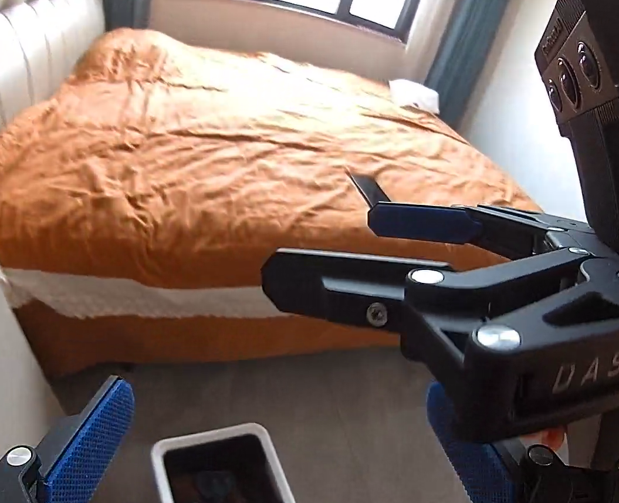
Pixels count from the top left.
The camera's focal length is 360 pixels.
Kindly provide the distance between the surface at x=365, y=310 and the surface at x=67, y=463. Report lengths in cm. 8.0 centimeters
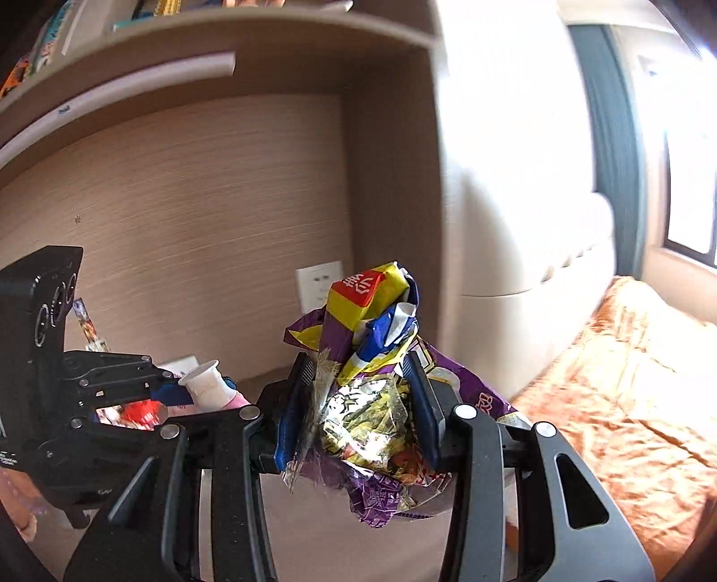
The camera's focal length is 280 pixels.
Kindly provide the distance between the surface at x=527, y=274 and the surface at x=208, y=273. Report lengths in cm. 64.5 centimeters
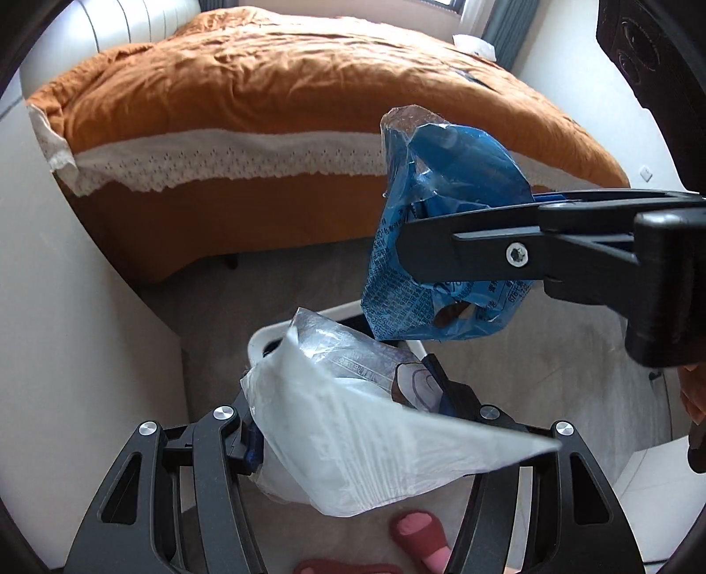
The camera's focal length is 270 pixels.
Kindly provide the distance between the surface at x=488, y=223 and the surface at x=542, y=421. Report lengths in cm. 85.3 centimeters
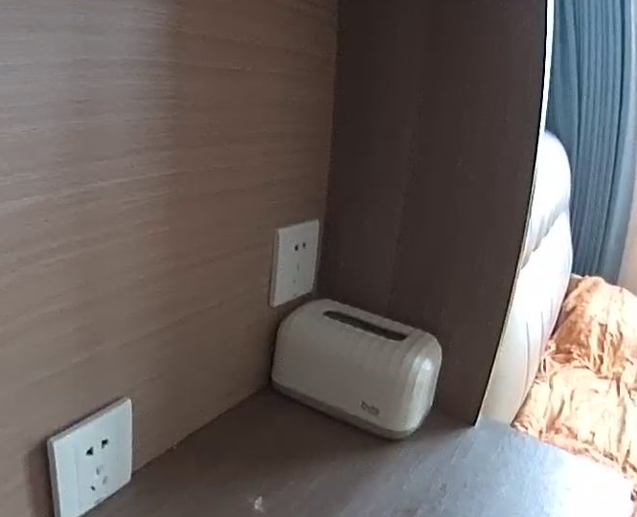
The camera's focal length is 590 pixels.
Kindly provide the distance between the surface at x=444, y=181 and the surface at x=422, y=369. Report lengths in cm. 19.7 centimeters
